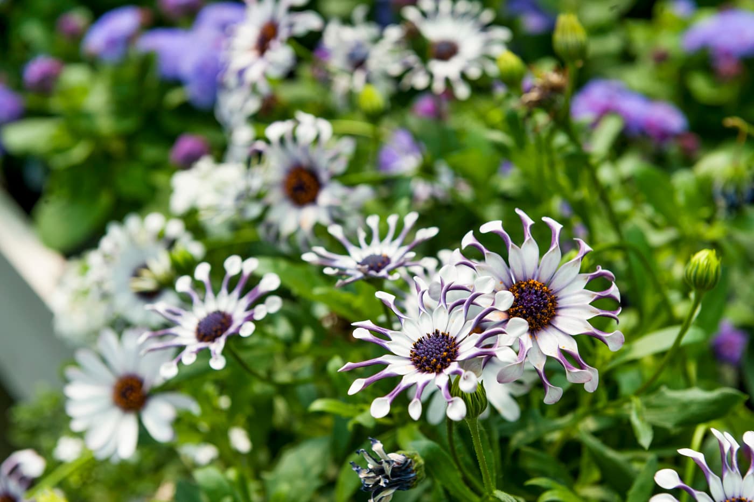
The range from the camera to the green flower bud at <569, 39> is 41 centimetres.
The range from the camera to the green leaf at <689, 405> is 36 centimetres.
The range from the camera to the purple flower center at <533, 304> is 31 centimetres.
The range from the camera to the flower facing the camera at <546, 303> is 31 centimetres.
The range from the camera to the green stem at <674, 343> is 34 centimetres.
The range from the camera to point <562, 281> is 31 centimetres.
